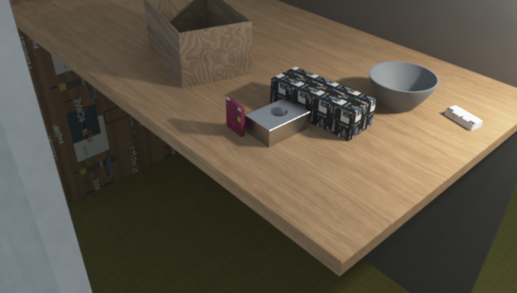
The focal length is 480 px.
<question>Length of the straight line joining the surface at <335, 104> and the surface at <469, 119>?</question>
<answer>28.4 cm</answer>
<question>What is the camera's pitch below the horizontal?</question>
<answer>35°</answer>
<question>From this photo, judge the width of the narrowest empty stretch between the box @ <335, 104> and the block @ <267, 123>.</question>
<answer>0.8 cm</answer>
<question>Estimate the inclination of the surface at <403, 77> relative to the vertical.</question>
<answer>28°</answer>
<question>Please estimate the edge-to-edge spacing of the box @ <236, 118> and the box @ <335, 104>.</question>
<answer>11.9 cm</answer>
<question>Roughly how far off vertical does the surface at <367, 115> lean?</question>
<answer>0°</answer>
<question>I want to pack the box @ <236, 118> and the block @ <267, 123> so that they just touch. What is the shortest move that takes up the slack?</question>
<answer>1.0 cm</answer>
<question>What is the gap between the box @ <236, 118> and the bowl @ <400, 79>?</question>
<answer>28.6 cm</answer>
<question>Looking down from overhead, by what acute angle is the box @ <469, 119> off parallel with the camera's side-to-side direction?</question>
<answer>61°</answer>
